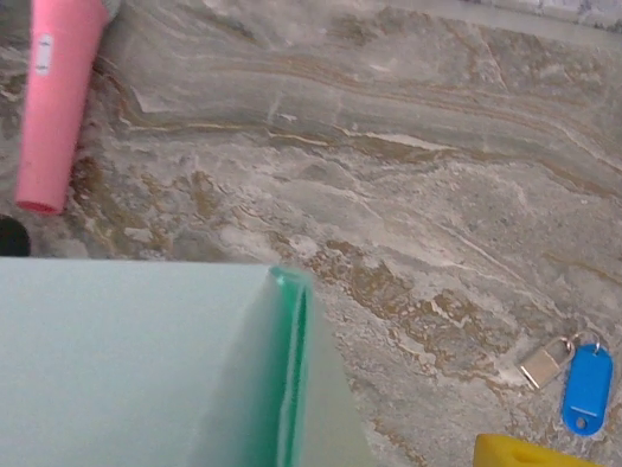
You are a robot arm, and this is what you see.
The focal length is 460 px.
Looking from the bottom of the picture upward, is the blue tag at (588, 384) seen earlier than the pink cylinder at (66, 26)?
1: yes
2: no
1: yes
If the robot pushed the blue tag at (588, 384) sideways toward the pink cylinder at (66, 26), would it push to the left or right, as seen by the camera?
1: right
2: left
2: left
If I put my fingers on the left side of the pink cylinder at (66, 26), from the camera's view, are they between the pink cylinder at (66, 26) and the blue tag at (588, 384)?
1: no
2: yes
1: no
